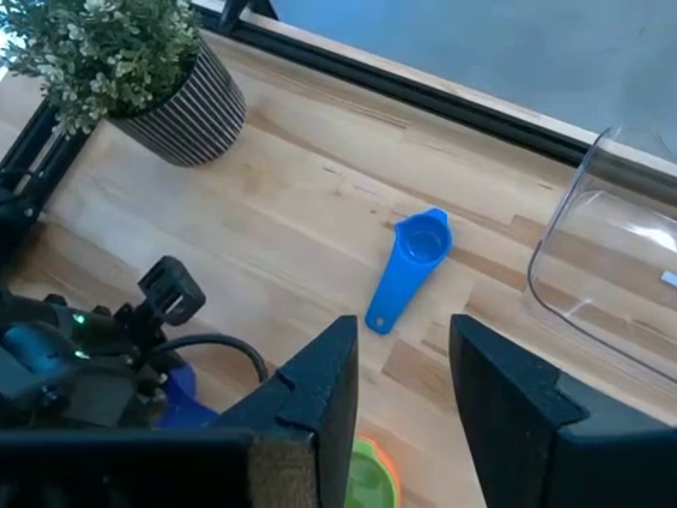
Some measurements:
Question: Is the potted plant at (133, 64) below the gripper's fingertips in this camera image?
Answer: No.

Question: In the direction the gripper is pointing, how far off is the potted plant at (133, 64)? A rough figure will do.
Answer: 31 cm ahead.

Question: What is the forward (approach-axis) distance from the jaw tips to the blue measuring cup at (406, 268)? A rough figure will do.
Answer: 32 cm in the pointing direction.

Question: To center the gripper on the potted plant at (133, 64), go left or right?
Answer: The potted plant at (133, 64)? left.

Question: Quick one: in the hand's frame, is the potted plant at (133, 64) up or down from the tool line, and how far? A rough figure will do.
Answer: You'd move 7 cm up.

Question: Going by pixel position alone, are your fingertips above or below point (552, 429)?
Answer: In the image, the fingertips are above point (552, 429).

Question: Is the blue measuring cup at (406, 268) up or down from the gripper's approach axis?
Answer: Go down.

